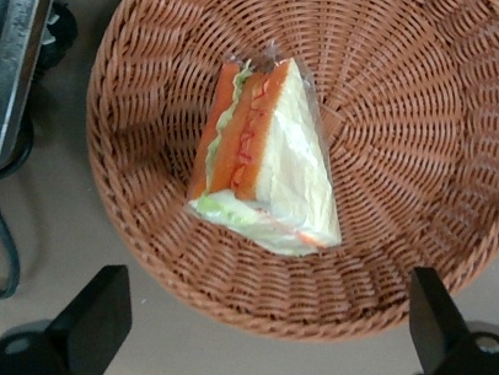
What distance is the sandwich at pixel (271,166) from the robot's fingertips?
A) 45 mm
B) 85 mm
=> B
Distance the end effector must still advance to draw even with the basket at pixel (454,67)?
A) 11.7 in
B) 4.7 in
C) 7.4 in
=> C
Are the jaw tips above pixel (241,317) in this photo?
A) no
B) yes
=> B
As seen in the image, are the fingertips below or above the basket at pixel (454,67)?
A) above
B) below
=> B
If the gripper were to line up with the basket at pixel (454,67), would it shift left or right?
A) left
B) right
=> B
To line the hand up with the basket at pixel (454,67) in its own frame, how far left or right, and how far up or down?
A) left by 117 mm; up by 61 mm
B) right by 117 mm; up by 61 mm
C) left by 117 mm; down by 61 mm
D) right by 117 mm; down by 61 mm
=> B
